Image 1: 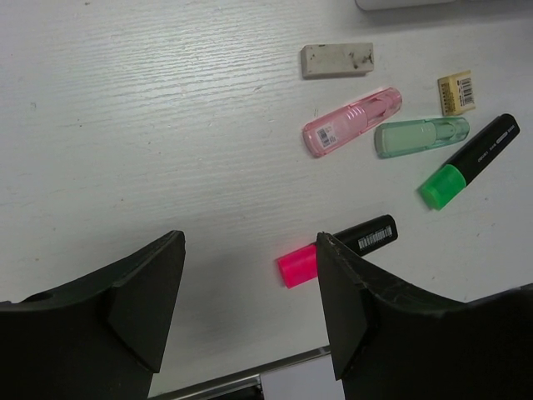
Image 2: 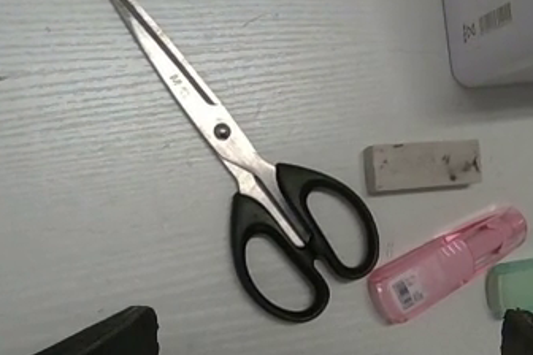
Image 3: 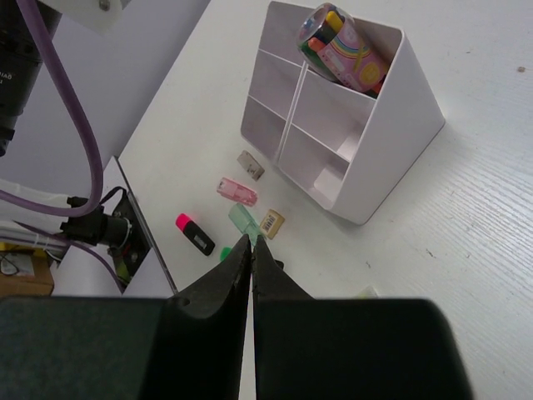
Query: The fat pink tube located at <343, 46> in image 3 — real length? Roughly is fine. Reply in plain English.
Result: In the real world, the longest dimension of the fat pink tube located at <343, 46> in image 3 is about 3 inches.
